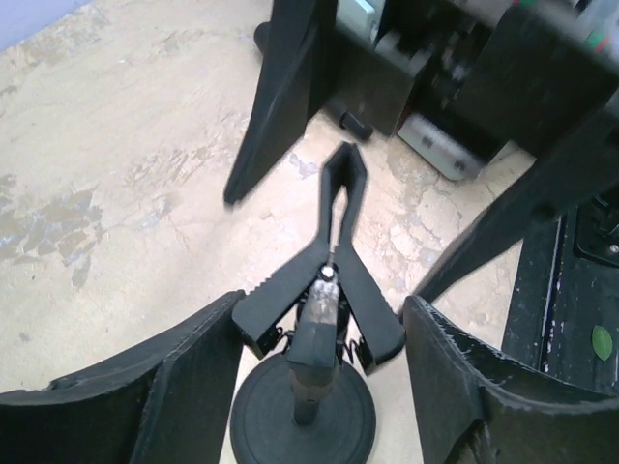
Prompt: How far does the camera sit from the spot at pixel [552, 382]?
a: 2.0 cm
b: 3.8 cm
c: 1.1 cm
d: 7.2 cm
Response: d: 7.2 cm

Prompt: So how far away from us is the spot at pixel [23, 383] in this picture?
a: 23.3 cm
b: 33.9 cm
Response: b: 33.9 cm

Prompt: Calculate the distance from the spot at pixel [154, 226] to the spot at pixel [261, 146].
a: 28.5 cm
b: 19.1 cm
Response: a: 28.5 cm

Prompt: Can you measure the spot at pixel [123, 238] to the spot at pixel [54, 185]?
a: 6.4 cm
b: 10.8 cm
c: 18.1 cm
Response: b: 10.8 cm

